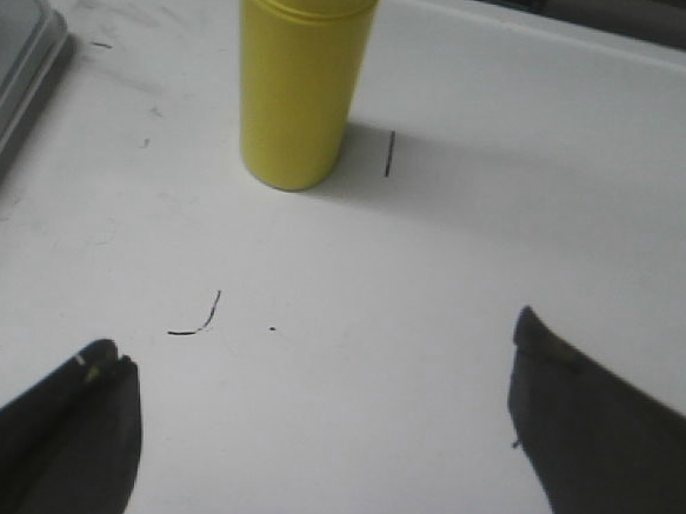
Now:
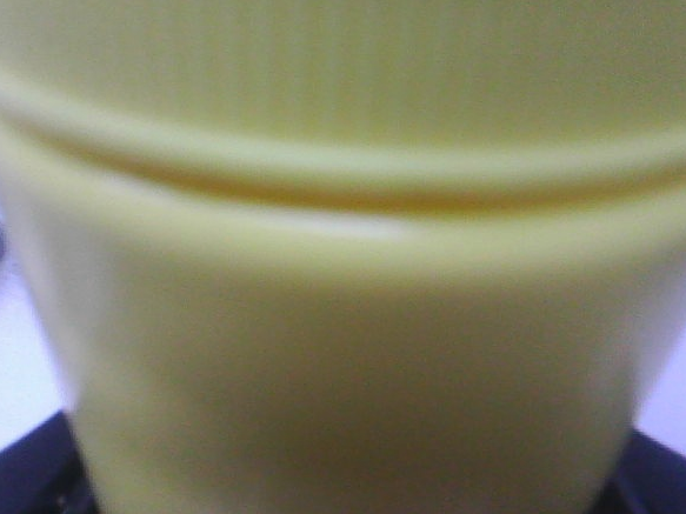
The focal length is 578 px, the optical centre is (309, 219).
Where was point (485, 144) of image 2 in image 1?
out of view
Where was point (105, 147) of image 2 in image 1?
out of view
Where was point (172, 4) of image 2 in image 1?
out of view
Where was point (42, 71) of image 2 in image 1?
out of view
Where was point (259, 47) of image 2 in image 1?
out of view
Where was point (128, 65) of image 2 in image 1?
out of view
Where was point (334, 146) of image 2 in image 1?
out of view
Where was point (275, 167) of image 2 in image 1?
out of view
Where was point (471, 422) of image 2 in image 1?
on the gripper
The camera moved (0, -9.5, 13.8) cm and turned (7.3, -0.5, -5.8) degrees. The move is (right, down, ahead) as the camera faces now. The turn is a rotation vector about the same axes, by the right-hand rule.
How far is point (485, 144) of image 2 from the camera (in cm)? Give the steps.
In image 1: out of view, so can't triangulate
Estimated depth ≈ 18.3 cm
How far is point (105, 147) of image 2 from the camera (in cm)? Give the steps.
In image 1: out of view, so can't triangulate
Estimated depth ≈ 19.8 cm
